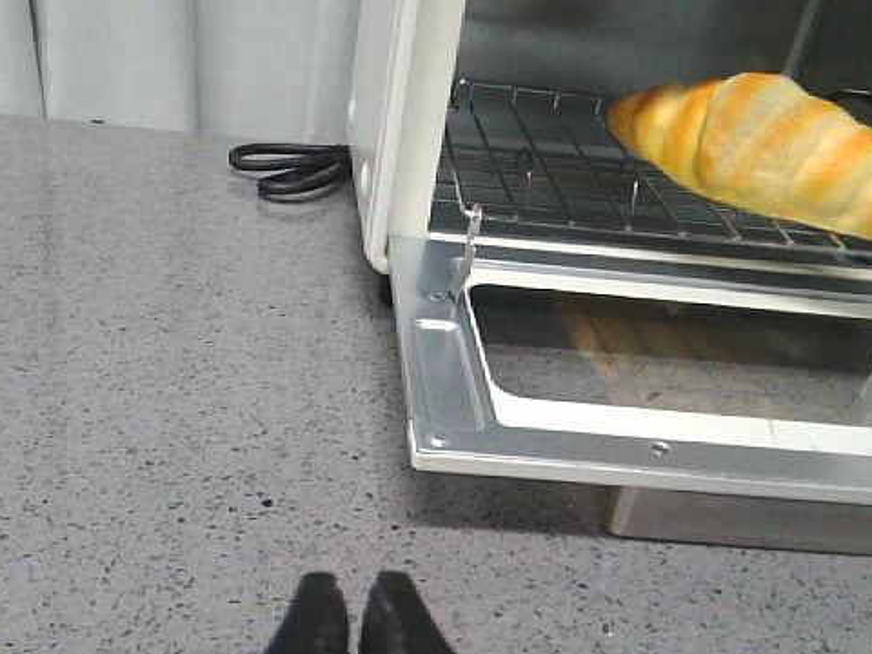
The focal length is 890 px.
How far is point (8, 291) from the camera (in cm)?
41.8
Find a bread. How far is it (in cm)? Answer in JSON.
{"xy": [747, 138], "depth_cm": 37.6}
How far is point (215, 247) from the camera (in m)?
0.49
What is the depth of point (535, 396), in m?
0.39
